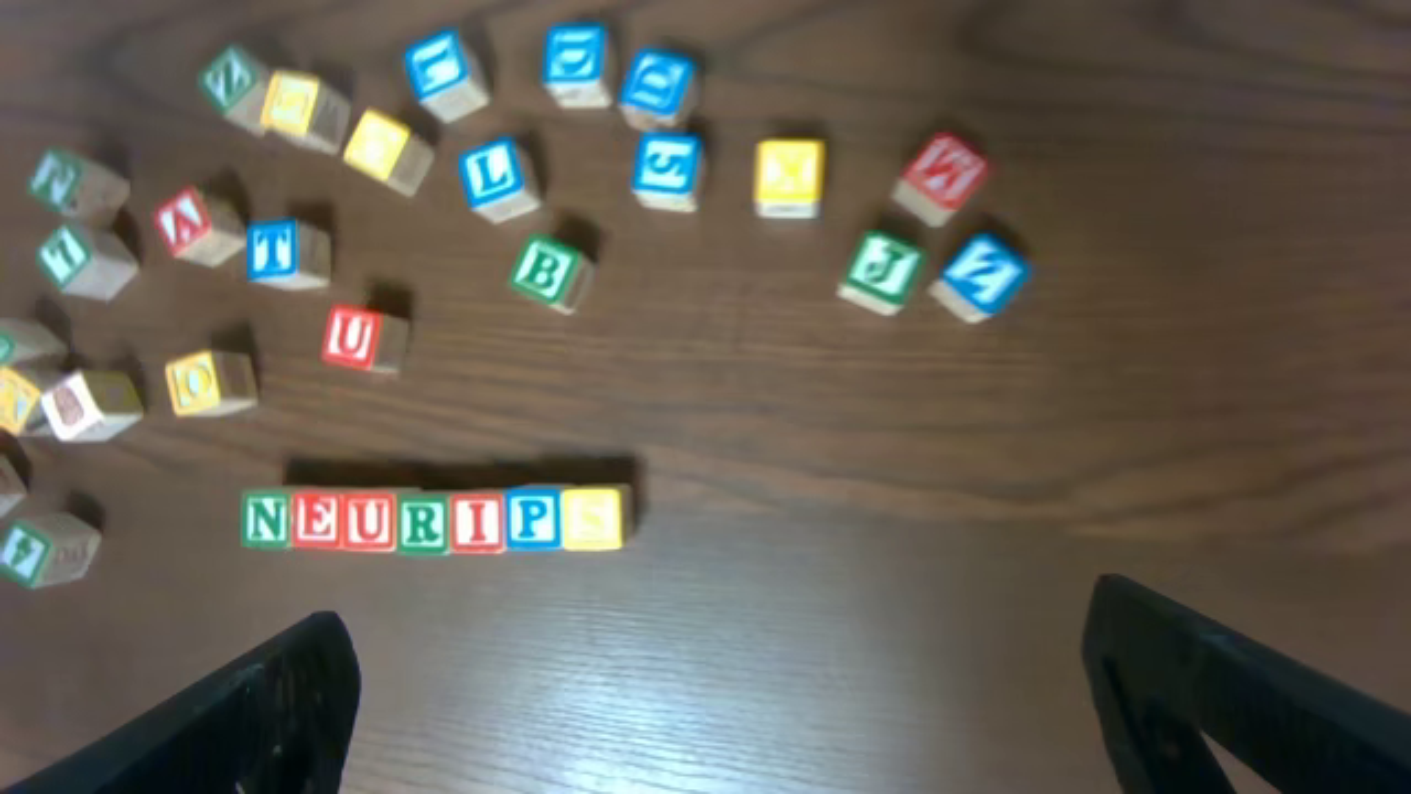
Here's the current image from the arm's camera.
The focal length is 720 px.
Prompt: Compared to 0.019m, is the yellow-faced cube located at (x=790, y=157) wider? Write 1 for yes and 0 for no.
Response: 1

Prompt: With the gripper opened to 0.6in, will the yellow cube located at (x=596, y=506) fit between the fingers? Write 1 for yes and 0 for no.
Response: 0

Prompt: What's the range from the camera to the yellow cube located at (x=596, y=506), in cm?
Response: Approximately 36.0cm

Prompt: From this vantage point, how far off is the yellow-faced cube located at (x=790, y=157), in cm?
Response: Approximately 35.3cm

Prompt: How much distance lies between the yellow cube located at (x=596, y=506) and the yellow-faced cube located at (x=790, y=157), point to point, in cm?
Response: Approximately 19.8cm

